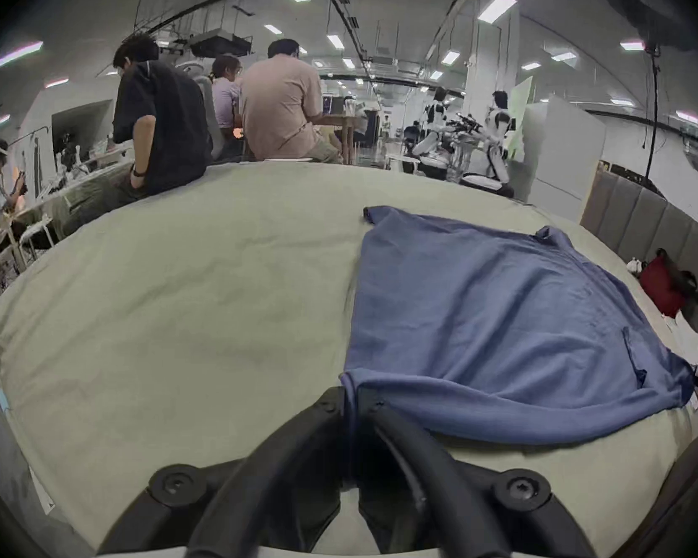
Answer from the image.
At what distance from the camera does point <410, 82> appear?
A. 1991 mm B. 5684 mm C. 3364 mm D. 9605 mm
B
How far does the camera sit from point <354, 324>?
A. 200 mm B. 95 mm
A
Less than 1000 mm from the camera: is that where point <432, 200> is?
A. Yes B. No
A
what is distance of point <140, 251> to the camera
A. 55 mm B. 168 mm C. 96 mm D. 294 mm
D
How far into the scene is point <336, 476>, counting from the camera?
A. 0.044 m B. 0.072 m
B
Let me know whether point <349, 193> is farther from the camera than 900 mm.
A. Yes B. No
B
